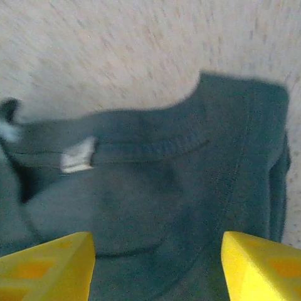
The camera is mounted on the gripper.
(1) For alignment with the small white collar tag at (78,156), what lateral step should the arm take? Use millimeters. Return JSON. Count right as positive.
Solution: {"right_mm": -45}
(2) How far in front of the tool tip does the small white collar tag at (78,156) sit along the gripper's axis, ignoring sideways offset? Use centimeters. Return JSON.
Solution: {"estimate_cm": 5.8}
